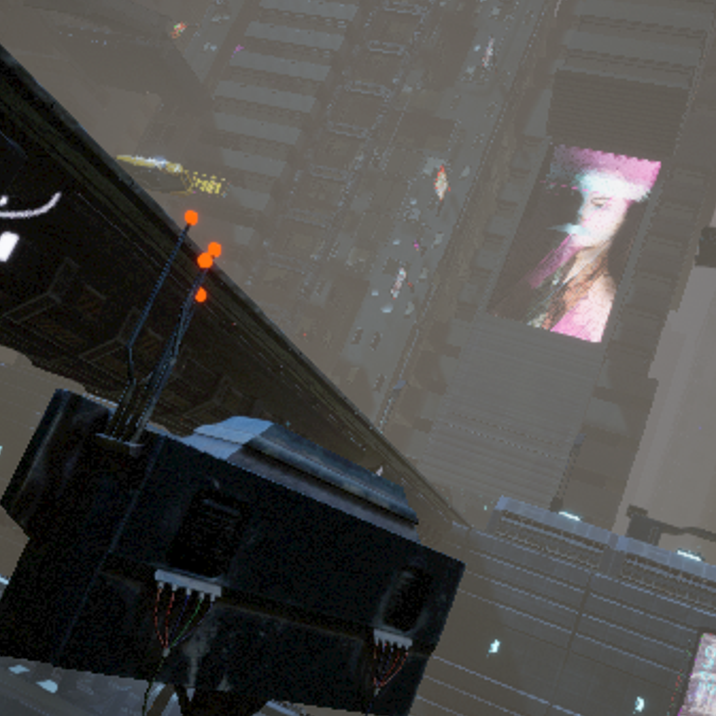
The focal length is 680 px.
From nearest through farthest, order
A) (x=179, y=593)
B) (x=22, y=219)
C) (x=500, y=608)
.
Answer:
(x=179, y=593) < (x=22, y=219) < (x=500, y=608)

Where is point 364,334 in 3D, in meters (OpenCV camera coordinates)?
(0.74, -1.44, 51.43)

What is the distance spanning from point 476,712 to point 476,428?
2003cm

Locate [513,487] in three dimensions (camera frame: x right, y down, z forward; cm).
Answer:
(1004, 842, 4207)

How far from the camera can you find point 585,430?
45.4m

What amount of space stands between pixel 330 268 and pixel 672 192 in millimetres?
26342

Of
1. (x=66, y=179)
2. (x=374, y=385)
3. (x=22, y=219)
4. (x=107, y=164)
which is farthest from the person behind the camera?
(x=374, y=385)

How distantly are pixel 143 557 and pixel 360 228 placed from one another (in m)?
52.9

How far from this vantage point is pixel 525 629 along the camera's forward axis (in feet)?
93.4

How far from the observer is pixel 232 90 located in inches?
2378

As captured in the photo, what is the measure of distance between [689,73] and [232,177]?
34.3m

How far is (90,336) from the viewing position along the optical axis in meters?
10.4

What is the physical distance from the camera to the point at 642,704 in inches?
1019

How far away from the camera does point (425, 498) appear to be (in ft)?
85.7

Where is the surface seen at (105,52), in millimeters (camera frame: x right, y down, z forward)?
(-19229, -23396, 60343)

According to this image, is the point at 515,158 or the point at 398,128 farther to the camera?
the point at 398,128

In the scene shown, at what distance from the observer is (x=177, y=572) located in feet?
12.1

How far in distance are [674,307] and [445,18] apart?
36.2 m

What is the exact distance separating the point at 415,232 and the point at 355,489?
165ft

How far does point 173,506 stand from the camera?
3673 millimetres

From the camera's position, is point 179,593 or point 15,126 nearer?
point 179,593

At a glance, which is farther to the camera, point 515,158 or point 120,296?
point 515,158

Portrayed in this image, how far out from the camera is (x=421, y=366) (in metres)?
50.7
